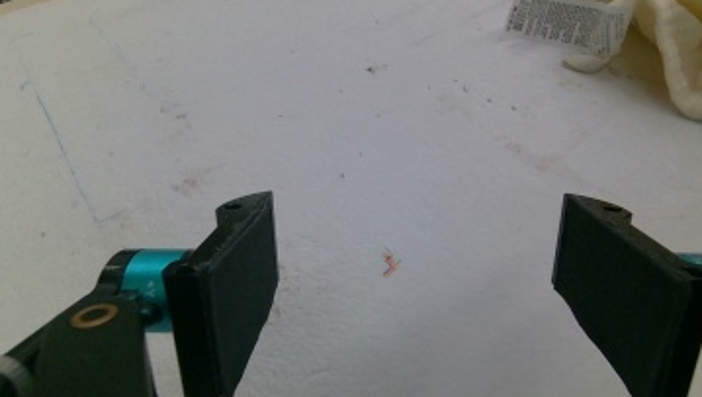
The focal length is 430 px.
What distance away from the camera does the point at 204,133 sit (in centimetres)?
23.6

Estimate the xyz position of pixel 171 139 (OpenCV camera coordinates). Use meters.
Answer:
(-0.097, -0.032, 0.235)

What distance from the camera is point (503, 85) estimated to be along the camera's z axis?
24.6cm

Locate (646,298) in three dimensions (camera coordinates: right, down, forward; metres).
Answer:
(0.051, 0.017, 0.070)

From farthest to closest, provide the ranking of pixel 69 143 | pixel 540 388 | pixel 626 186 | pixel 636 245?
pixel 69 143 → pixel 626 186 → pixel 540 388 → pixel 636 245

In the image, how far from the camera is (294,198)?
20.2 cm

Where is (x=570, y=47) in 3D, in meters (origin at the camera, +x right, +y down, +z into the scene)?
(0.142, -0.098, 0.266)

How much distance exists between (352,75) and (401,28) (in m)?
0.063

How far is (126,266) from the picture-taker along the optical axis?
83 millimetres

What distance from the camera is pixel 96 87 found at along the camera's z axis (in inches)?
10.69

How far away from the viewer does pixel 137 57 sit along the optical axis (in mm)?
291

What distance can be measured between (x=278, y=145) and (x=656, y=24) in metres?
0.215

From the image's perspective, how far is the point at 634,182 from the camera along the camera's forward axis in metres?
0.193

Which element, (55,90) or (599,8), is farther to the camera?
(55,90)

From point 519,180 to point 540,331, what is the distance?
0.245 ft

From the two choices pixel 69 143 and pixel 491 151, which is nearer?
pixel 491 151

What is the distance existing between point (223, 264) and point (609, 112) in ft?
0.752

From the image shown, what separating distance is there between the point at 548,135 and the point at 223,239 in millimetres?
190

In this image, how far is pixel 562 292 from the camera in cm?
10.0

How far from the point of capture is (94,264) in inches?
7.34

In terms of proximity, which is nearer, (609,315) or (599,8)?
(609,315)

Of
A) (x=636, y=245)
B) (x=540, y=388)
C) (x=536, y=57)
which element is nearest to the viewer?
(x=636, y=245)

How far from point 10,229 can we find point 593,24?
331mm
